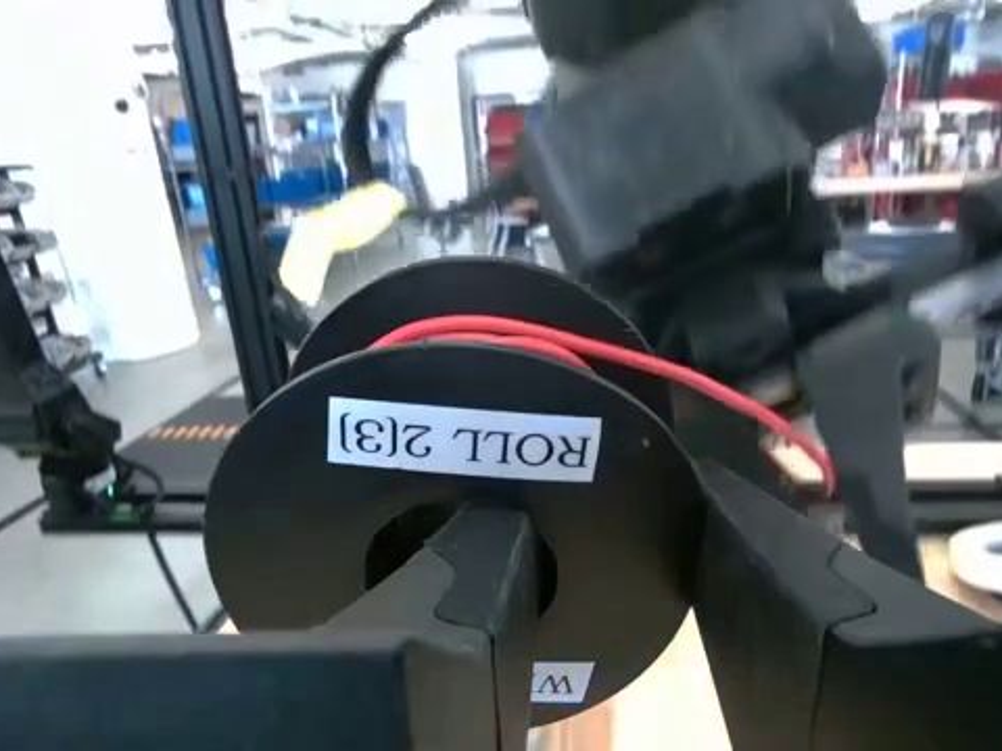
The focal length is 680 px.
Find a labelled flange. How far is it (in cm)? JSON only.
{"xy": [299, 510], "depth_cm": 8.9}
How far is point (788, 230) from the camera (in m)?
0.152
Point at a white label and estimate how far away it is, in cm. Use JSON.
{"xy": [387, 434], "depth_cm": 8.4}
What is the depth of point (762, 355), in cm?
15.7
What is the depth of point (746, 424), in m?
0.153
